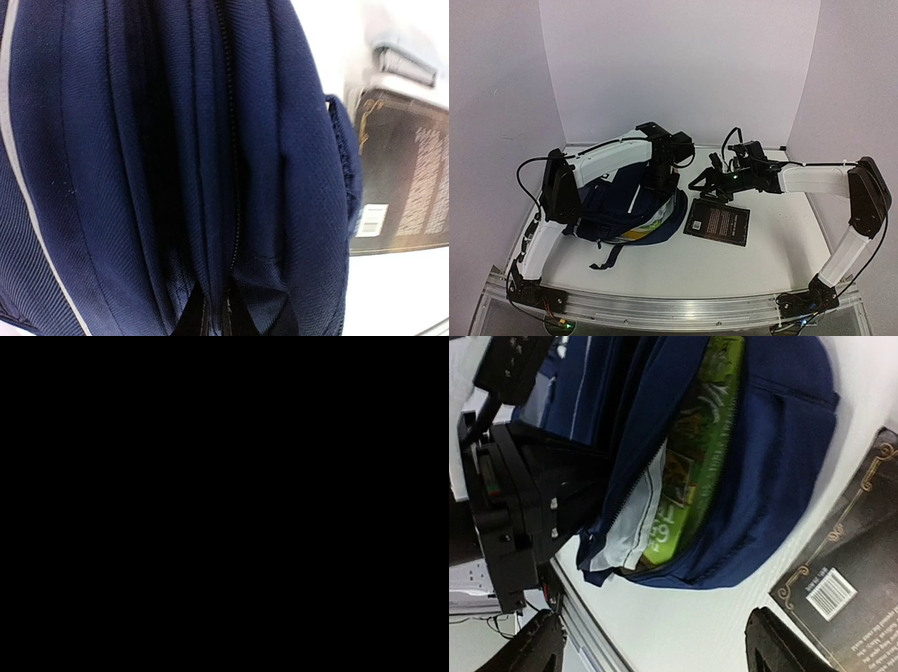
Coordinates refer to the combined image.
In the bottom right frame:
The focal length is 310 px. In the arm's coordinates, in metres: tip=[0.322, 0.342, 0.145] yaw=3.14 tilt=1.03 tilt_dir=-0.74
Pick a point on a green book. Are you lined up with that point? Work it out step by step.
Green book: at (691, 458)
Where the gripper would land if lowered straight down: (822, 564)
Error right in the image ≈ -0.049 m
Error up in the image ≈ 0.069 m
Image right, in the arm's axes = (cos(yaw), sin(yaw)) = (cos(3.14), sin(3.14)) = (-1.000, 0.002)
Image up, in the arm's axes = (-sin(yaw), cos(yaw)) = (-0.002, -1.000)
Move = error right · image right + error up · image up = -0.049 · (-1.000, 0.002) + 0.069 · (-0.002, -1.000) = (0.049, -0.069) m
New position = tip + move = (0.322, 0.342) + (0.049, -0.069) = (0.371, 0.273) m
Distance to move = √(0.049² + (-0.069)²) = 0.085 m
Lined up (within 0.02 m)? 0.085 ≥ 0.02, so no
